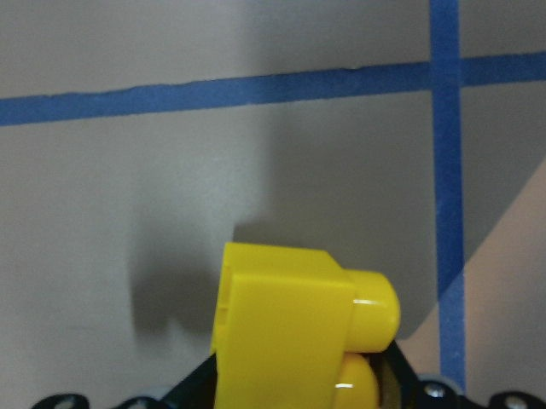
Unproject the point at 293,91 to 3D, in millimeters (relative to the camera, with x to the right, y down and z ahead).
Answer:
(7, -42, 143)

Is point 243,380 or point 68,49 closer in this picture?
point 243,380

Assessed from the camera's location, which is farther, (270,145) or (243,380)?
(270,145)

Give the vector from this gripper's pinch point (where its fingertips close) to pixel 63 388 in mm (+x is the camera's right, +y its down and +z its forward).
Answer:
(-99, 17, 0)

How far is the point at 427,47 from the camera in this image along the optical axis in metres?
0.140

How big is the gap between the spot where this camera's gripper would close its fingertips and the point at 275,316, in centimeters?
5.0

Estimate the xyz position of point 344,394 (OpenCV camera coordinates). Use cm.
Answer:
(2.2, 6.0, 12.5)

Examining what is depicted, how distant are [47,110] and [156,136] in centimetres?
4.2

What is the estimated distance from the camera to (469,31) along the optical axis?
13.9 centimetres

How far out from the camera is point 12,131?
0.148 m

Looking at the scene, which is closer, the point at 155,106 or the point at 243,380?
the point at 243,380

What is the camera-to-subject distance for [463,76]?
0.463 feet

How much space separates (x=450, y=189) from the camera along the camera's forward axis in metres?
0.146

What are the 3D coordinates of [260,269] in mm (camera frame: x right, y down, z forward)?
(-5, 20, 122)

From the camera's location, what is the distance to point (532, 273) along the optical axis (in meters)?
0.150

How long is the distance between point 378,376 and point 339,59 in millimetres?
113

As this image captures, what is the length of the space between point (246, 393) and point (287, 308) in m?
0.029

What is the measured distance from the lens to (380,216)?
5.85 inches

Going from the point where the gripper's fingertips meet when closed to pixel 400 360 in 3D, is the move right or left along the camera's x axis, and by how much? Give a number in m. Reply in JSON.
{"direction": "right", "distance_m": 0.028}

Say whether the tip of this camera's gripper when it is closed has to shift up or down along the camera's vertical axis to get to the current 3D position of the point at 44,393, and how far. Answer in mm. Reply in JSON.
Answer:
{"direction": "down", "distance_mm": 19}

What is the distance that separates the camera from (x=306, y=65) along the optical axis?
0.142m

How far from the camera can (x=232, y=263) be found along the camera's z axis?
0.125 m

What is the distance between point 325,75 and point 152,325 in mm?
116

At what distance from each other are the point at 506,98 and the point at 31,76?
17.3cm
